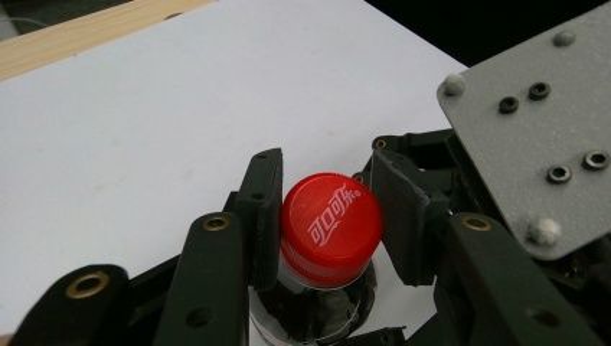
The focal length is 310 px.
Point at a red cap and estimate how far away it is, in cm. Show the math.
Position in the image: (332, 222)
Opposite edges: (331, 173), (331, 287)
Size in pixels = 287 − 173 = 114 px
Physical size ≈ 3.5 cm
Distance from the camera = focal length × physical size ÷ size in pixels = 310 × 3.5 ÷ 114 = 9.5 cm
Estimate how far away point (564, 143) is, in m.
0.076
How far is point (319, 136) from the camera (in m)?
0.337
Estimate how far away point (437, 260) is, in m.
0.081
